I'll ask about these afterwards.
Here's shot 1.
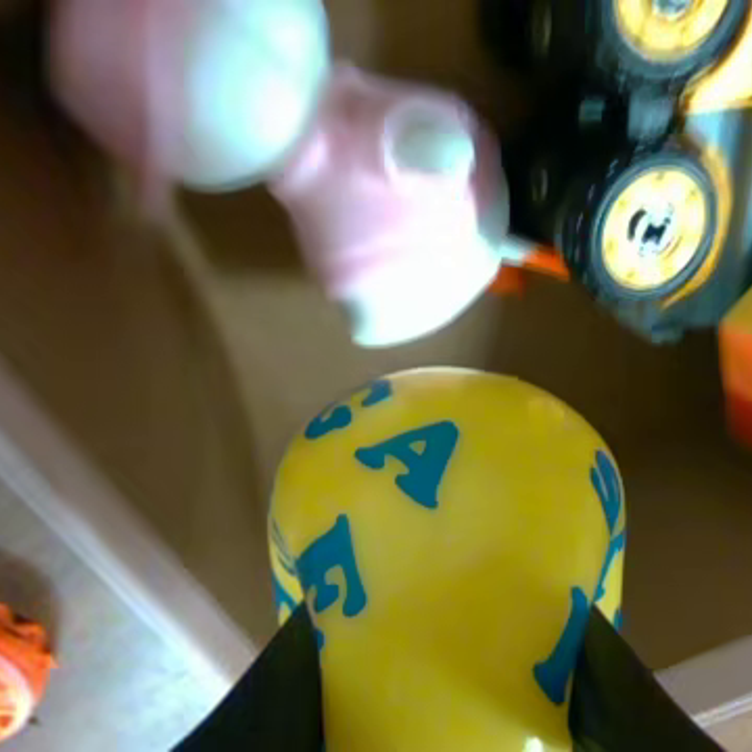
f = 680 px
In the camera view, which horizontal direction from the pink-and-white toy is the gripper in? right
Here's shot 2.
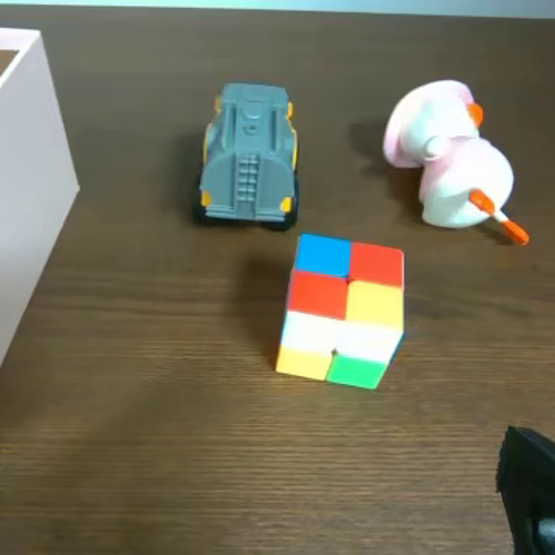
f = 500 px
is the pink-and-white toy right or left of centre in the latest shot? right
